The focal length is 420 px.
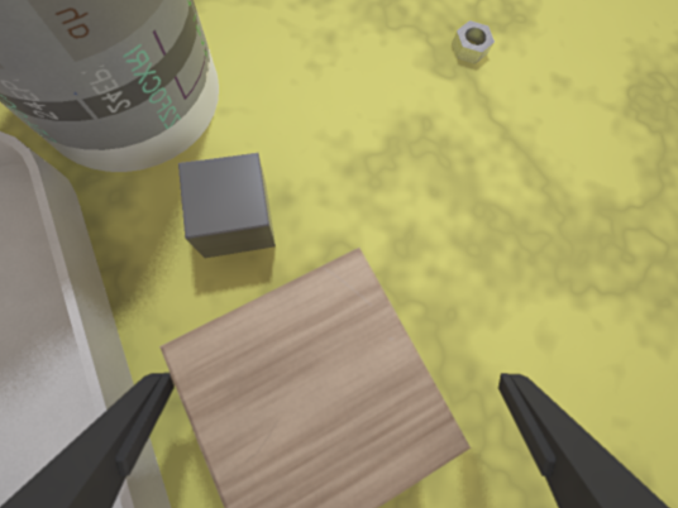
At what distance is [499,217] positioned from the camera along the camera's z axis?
0.143m

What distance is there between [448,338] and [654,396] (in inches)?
2.61

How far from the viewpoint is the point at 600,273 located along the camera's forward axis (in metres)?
0.141

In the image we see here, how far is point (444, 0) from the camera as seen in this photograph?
0.166m

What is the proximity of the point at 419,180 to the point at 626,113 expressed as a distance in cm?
8.8

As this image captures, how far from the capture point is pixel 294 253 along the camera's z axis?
13.5 cm

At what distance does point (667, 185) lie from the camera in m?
0.151

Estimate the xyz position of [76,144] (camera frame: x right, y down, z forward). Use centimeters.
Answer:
(-7.7, -3.2, 12.1)

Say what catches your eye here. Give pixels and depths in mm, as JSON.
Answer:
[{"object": "cube", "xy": [311, 405], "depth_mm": 82}, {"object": "nut", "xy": [476, 37], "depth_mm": 159}, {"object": "block", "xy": [225, 205], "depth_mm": 114}]

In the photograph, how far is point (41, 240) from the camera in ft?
0.419

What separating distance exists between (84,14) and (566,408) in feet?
0.527

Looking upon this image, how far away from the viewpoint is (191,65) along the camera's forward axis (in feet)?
0.391

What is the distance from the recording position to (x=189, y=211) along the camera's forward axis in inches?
4.45

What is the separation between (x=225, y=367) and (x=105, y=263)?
7.3 cm

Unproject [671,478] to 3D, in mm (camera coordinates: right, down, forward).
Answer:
(98, 66, 126)
